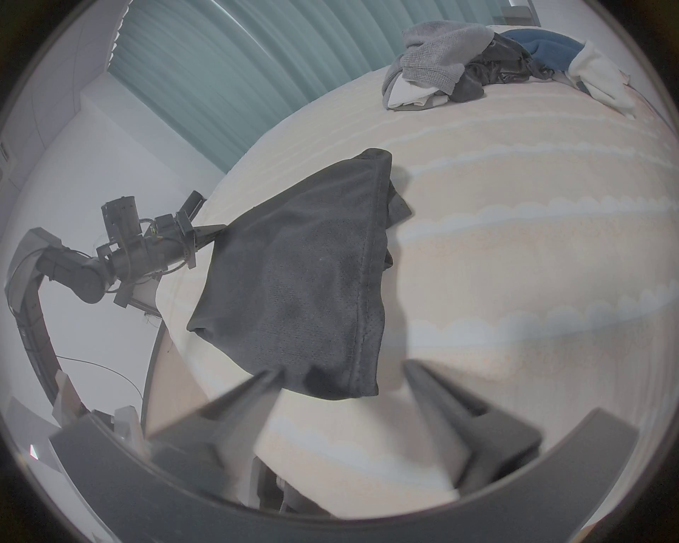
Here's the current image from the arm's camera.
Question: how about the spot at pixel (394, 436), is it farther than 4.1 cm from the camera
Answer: Yep

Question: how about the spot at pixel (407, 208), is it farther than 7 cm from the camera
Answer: Yep

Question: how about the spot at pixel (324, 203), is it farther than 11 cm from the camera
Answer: Yep

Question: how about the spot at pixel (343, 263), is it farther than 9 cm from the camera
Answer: Yep

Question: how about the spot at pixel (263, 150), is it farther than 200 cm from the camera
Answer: Nope

